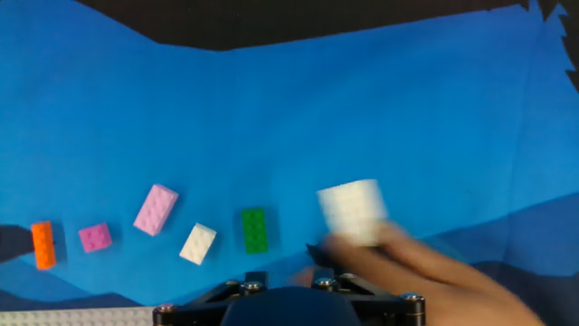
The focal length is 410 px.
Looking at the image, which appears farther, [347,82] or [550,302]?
[550,302]

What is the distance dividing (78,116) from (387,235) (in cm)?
23.1

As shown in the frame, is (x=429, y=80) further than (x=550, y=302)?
No

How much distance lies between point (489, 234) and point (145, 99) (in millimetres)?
269

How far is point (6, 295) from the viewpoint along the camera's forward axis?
0.989 feet

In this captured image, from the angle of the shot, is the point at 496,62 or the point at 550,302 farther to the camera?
the point at 550,302

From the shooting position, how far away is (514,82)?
11.49 inches

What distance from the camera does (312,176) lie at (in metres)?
0.296

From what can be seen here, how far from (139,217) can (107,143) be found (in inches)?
2.27

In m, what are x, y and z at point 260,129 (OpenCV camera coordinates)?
(-0.024, -0.028, 0.292)

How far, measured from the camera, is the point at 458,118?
0.294 m

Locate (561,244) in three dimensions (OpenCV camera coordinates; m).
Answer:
(0.201, 0.056, 0.307)

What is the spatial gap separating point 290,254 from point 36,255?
18.0 centimetres

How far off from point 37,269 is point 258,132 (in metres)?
0.190

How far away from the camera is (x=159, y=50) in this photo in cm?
28.4

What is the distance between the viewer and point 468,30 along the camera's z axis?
28.7cm

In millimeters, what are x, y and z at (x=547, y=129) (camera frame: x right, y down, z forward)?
(184, -28, 296)

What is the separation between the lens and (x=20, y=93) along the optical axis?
0.285 m

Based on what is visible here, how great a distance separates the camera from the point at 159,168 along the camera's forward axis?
0.294 meters

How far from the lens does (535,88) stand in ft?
0.959

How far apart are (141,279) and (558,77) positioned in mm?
335
